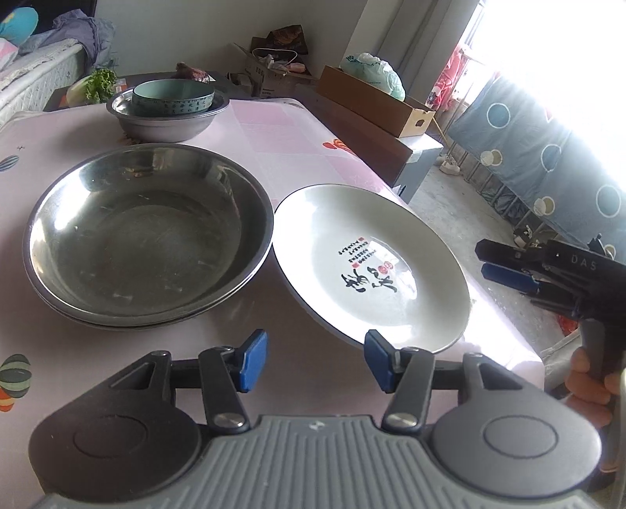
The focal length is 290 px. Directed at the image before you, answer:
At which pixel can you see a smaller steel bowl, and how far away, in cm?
(168, 129), 28.7 cm

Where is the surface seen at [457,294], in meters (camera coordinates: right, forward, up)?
(0.132, 0.248, -0.025)

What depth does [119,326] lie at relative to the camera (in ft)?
0.409

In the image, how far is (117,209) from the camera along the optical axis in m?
0.212

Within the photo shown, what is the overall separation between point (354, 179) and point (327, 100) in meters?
0.776

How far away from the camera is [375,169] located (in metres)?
0.968

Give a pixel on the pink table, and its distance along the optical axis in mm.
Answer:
(297, 141), 411 mm

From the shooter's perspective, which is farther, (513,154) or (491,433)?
(513,154)

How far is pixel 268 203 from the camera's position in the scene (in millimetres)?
228

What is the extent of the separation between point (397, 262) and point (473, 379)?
0.220 m

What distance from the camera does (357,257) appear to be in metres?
0.272

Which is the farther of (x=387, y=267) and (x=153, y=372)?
(x=387, y=267)

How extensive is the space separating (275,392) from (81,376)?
0.415 feet

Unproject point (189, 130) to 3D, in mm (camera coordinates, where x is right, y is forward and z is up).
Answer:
(-155, 308, 169)

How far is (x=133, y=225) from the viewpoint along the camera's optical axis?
210 mm

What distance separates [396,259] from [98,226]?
0.925 feet

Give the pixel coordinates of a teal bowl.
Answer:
(172, 98)

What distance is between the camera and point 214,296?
156 millimetres

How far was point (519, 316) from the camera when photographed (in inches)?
46.12

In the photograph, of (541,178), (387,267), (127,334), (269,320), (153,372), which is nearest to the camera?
(153,372)
